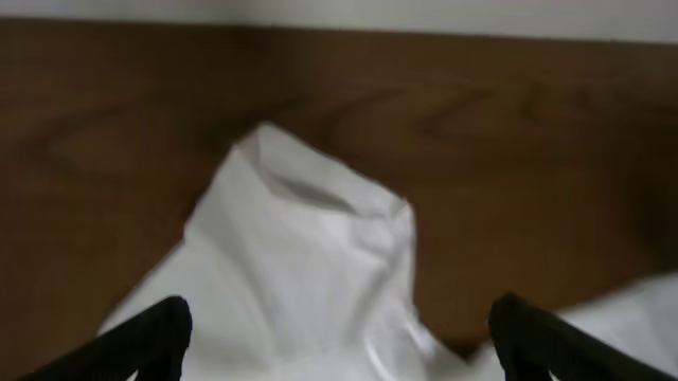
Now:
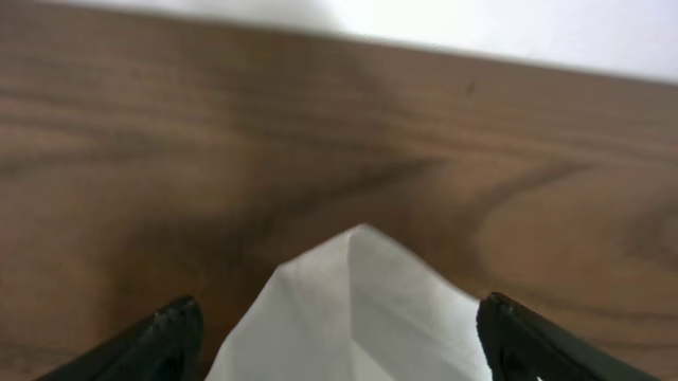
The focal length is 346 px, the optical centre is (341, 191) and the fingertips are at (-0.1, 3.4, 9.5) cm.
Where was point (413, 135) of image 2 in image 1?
[302, 82]
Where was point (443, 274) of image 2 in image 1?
[315, 147]
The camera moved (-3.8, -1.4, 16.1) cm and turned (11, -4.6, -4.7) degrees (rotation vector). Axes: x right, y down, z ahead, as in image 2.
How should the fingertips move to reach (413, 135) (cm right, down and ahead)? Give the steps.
In image 1: (302, 82)
Lens distortion: small
Without the rotation = (302, 82) rotated by (-11, 4.6, 4.7) degrees = (337, 150)
Parallax in x = 337 - 413 = -76 px
Pixels from centre = 337 - 341 = -4 px
Depth = (focal length * move right - pixels from centre * move ahead) / parallax = (346 * (-3.8) - (-4) * 16.1) / (-76) = (-1314.8 - (-64.4)) / (-76) = -1250.4 / (-76) = 16.5 cm
Right of the camera = (x - centre x) * depth / focal length = (413 - 341) * 16.5 / 346 = 3.4 cm
Down from the camera = (y - centre y) * depth / focal length = (135 - 191) * 16.5 / 346 = -2.7 cm
From the fingertips = (right, down, depth) - fingertips = (3.4, -2.7, 16.5) - (-0.1, 3.4, 9.5) = (3.5, -6.1, 7.0) cm
Between the fingers? no
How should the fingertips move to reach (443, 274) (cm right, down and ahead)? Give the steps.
In image 1: (315, 147)
Lens distortion: small
Without the rotation = (315, 147) rotated by (-11, 4.6, 4.7) degrees = (344, 213)
Parallax in x = 344 - 443 = -99 px
Pixels from centre = 344 - 341 = 3 px
Depth = (focal length * move right - pixels from centre * move ahead) / parallax = (346 * (-3.8) - 3 * 16.1) / (-99) = (-1314.8 - 48.3) / (-99) = -1363.1 / (-99) = 13.8 cm
Right of the camera = (x - centre x) * depth / focal length = (443 - 341) * 13.8 / 346 = 4.1 cm
Down from the camera = (y - centre y) * depth / focal length = (274 - 191) * 13.8 / 346 = 3.3 cm
From the fingertips = (right, down, depth) - fingertips = (4.1, 3.3, 13.8) - (-0.1, 3.4, 9.5) = (4.2, -0.1, 4.3) cm
Between the fingers? no
